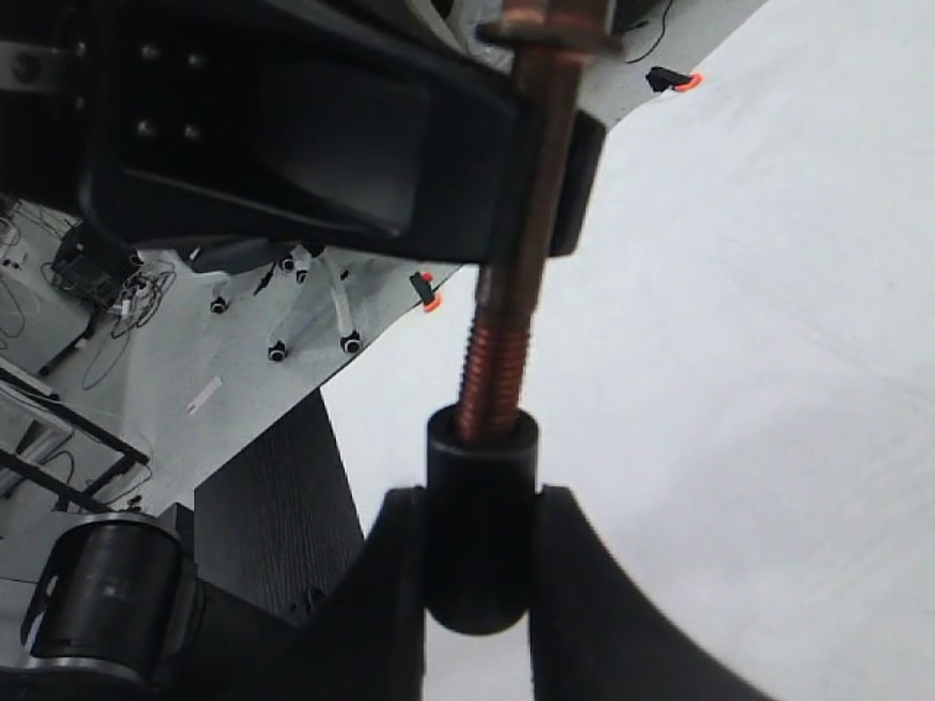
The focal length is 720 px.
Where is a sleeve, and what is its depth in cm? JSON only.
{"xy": [479, 514], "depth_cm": 10.3}
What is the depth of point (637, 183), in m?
0.574
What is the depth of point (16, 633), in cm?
37.2
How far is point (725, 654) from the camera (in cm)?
32.4
